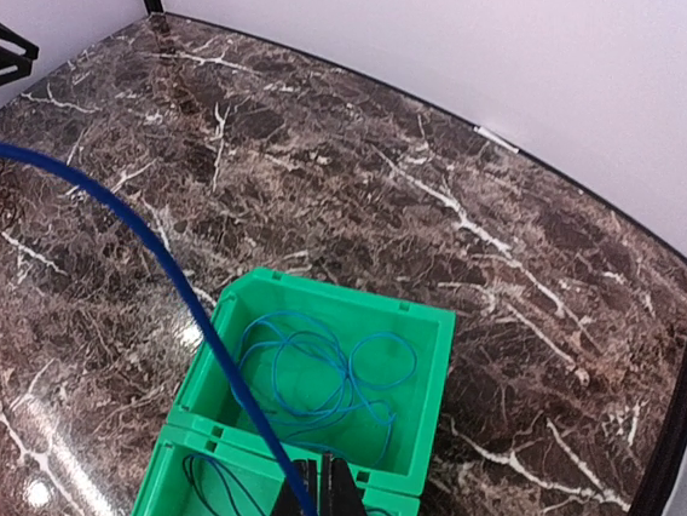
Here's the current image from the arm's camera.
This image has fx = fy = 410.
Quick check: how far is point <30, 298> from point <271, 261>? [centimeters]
27.2
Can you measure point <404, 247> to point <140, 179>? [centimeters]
31.4
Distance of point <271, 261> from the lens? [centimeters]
38.4
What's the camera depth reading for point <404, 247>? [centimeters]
39.2
